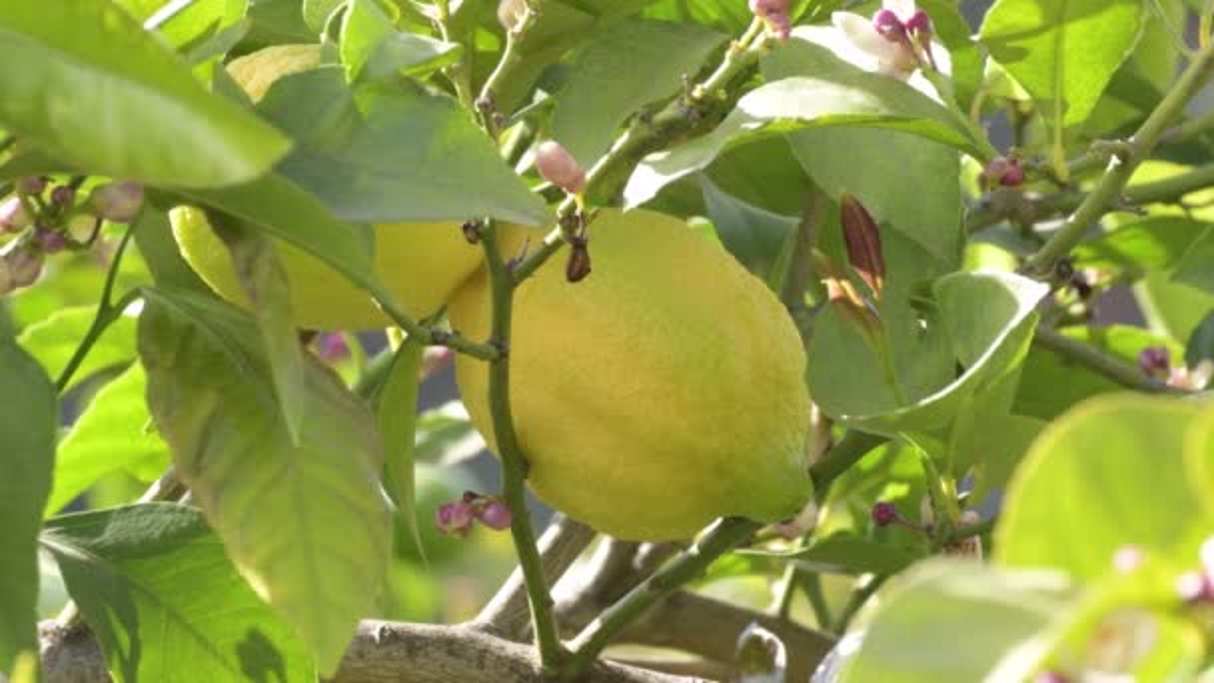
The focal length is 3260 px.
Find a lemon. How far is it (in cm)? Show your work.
Location: (647, 382)
Edges: (480, 274), (807, 490)
Apparent span = √((807 - 480)² + (490 - 274)²) = 392 px
Physical span ≈ 8.1 cm
Distance from the camera = focal length × physical span / apparent span = 3260 × 8.1 / 392 = 67.4 cm
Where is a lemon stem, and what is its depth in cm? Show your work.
Location: (514, 458)
Edges: (486, 226), (546, 670)
Apparent span = √((546 - 486)² + (670 - 226)²) = 448 px
Physical span ≈ 9.2 cm
Distance from the camera = focal length × physical span / apparent span = 3260 × 9.2 / 448 = 66.9 cm
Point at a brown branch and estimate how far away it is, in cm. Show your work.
Location: (516, 590)
Edges: (492, 632), (580, 522)
Apparent span = √((580 - 492)² + (632 - 522)²) = 141 px
Physical span ≈ 3.6 cm
Distance from the camera = focal length × physical span / apparent span = 3260 × 3.6 / 141 = 83.2 cm
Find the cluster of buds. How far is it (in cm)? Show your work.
Location: (472, 514)
Edges: (434, 520), (508, 510)
Apparent span = √((508 - 434)² + (520 - 510)²) = 75 px
Physical span ≈ 1.6 cm
Distance from the camera = focal length × physical span / apparent span = 3260 × 1.6 / 75 = 69.5 cm
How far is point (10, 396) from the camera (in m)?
0.586
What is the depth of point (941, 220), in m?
0.684
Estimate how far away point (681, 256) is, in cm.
67.4
